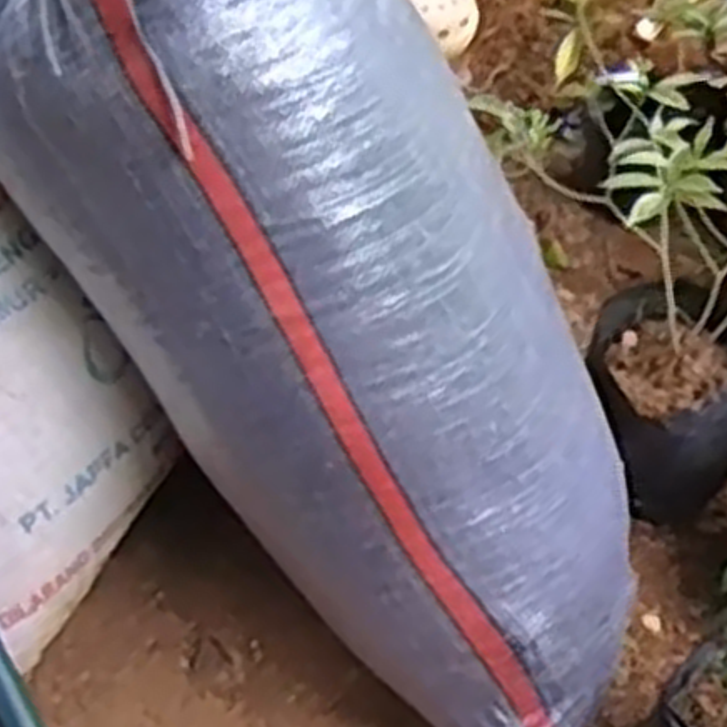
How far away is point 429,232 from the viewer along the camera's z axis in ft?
2.49

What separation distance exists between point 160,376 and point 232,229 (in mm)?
126

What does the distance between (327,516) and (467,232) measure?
202 mm

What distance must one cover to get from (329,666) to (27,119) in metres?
0.51

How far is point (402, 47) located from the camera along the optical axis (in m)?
0.78

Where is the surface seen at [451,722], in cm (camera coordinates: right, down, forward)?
(6.0, 24.9, 89.8)

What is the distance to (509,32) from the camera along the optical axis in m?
1.63

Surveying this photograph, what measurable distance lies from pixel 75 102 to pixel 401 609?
0.39 metres

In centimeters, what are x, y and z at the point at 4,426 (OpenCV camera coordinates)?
(-25.2, 4.4, 86.6)

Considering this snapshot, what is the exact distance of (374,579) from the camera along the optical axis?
834 mm

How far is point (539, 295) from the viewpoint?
0.86m

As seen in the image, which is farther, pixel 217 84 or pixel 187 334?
pixel 187 334

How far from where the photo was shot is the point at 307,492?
80.0cm

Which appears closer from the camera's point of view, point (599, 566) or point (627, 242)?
point (599, 566)

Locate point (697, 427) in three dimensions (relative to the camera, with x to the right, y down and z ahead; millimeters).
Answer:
(269, 50, 1034)

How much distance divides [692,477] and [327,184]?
0.51 meters

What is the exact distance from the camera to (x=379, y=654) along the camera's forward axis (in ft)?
2.88

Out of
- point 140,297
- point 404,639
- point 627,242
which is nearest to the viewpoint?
point 140,297

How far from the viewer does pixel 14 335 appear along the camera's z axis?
862 mm

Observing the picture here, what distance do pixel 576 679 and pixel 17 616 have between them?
39.4cm

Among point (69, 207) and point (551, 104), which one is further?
point (551, 104)

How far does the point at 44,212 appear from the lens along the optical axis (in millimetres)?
747

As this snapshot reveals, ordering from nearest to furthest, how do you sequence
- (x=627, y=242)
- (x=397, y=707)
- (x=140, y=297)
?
(x=140, y=297) < (x=397, y=707) < (x=627, y=242)
